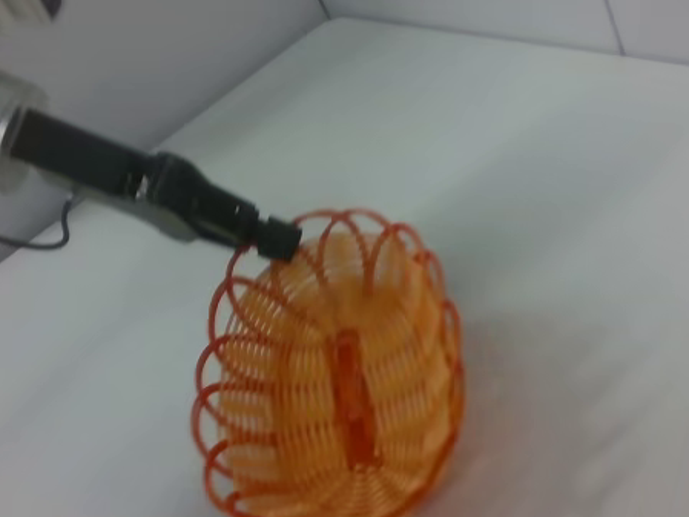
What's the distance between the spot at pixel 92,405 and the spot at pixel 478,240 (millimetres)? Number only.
267
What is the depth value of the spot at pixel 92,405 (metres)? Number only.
0.593
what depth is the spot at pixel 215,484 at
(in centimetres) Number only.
47.2
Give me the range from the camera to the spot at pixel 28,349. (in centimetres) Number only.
69.5
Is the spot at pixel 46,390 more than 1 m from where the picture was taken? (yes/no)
no
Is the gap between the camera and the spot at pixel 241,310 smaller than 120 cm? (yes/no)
yes
